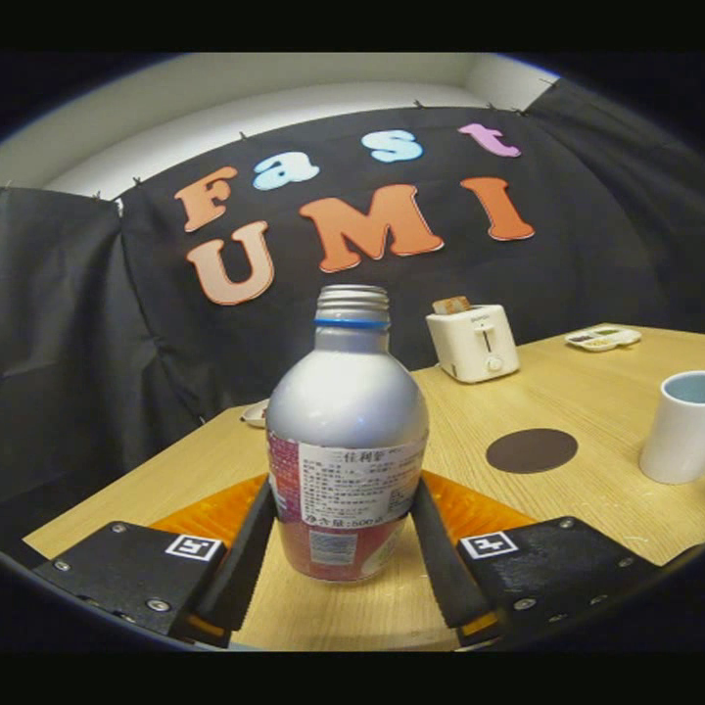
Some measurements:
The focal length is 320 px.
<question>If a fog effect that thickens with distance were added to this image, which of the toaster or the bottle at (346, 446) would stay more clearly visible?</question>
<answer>The bottle.</answer>
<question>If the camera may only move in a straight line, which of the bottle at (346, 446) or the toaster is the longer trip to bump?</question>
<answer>The toaster.</answer>
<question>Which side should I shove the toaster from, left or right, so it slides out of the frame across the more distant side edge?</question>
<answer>Right.</answer>
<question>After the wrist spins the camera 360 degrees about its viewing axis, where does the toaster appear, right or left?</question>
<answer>Right.</answer>
